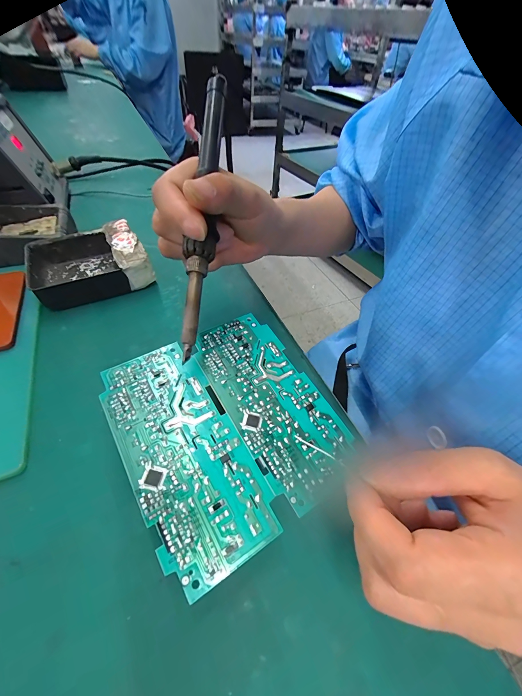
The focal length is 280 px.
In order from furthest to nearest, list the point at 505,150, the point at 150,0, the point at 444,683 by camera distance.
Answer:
1. the point at 150,0
2. the point at 505,150
3. the point at 444,683

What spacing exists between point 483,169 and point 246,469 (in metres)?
0.235

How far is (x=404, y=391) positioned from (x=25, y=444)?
29.5 centimetres

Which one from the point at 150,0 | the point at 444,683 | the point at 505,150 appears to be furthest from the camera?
the point at 150,0

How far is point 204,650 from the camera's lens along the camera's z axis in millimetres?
125

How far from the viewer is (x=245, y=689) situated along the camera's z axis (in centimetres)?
11.8

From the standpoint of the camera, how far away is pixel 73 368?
0.701 ft

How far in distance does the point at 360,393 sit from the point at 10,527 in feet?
1.071

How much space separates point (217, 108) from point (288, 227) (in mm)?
98

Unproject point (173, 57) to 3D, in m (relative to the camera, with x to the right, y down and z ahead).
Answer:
(-0.443, -1.477, 1.444)

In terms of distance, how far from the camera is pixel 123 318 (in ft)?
0.835

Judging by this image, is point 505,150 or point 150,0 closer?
point 505,150

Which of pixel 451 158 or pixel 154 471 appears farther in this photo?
pixel 451 158

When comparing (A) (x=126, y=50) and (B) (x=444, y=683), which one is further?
(A) (x=126, y=50)

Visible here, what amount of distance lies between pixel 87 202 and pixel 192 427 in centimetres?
38.5

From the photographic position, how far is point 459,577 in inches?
3.74

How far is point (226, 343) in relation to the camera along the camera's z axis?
0.202m

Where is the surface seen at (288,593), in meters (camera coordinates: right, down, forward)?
(0.013, 0.119, 0.138)

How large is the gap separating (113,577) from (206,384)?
104mm

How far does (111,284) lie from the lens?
25.7 cm

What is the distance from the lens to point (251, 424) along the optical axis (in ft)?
0.561

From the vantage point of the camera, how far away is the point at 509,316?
0.182m

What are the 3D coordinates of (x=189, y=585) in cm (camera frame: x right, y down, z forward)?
(-3.2, 10.6, 12.7)
